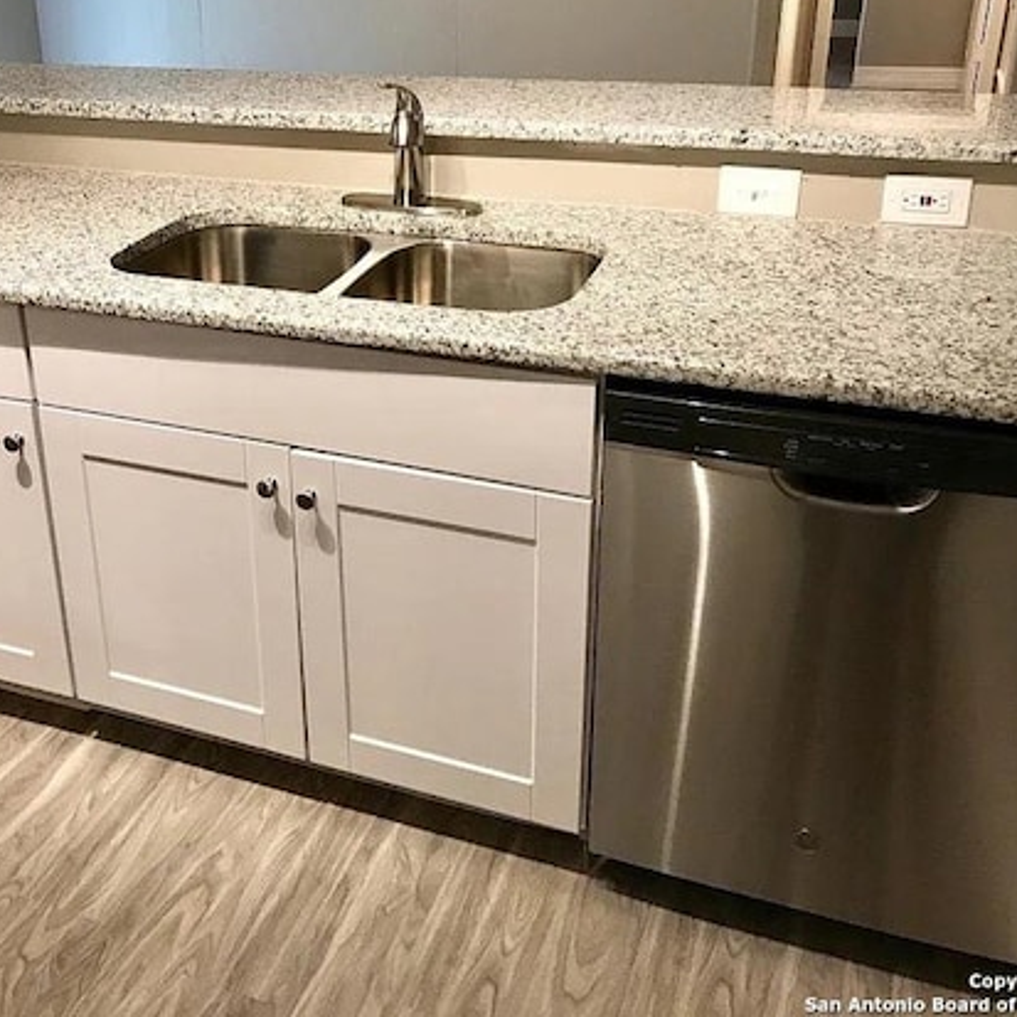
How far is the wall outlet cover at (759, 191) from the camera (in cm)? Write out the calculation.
Endpoints: (717, 189), (801, 194)
True size ≈ 13.8 cm
Size in the image = sqrt((801 - 717)^2 + (194 - 189)^2) = 84 px
Focal length ≈ 1270 px
Depth = focal length * true size / size in the image = 1270 * 13.8 / 84 = 208.6 cm
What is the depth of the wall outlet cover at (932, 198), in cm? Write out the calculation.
Endpoints: (881, 198), (971, 203)
True size ≈ 14.1 cm
Size in the image = sqrt((971 - 881)^2 + (203 - 198)^2) = 90 px
Depth = focal length * true size / size in the image = 1270 * 14.1 / 90 = 199.0 cm
